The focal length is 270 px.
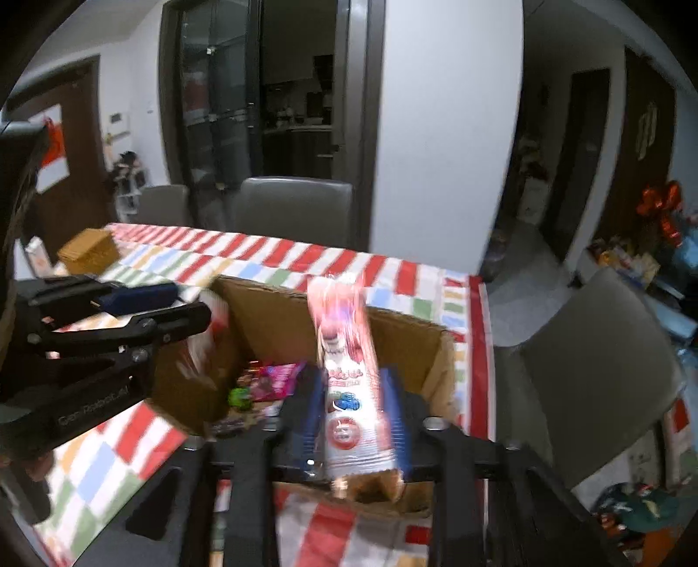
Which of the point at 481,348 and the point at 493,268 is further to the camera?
the point at 493,268

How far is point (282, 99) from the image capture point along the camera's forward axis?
110.81 inches

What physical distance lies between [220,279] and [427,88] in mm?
1114

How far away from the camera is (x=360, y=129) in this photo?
1.11m

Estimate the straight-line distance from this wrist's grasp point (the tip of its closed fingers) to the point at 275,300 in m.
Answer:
0.14

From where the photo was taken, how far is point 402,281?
19.58 inches

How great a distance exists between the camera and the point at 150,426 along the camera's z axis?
0.809 feet

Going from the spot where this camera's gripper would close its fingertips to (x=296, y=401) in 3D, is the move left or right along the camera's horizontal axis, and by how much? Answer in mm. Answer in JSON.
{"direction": "left", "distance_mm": 21}

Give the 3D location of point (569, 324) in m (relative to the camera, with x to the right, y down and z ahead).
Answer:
(0.500, 0.055, 0.471)

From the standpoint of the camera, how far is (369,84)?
873 mm

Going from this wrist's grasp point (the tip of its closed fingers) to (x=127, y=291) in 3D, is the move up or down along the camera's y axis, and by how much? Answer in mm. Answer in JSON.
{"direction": "up", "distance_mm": 42}

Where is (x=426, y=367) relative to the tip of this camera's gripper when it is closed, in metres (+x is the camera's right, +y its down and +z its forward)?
(0.067, 0.026, 0.107)

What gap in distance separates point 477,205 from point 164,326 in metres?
1.26

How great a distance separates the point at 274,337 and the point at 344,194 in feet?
1.56

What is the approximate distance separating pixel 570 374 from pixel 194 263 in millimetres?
882

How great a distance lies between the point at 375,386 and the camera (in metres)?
0.11

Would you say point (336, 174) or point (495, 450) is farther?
point (336, 174)

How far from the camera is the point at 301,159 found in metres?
3.07

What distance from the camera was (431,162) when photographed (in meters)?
1.03

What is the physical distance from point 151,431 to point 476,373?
44.8cm

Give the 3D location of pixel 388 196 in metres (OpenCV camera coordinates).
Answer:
(0.169, -0.493, 1.198)

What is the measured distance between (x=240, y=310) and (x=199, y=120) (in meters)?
1.79

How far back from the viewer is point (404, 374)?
0.829 feet

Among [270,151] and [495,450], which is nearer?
[495,450]

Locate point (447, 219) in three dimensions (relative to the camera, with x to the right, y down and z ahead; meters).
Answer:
(0.446, -0.385, 1.181)

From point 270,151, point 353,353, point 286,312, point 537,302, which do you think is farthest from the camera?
point 270,151

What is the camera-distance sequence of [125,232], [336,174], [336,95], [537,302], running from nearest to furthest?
[125,232], [336,95], [336,174], [537,302]
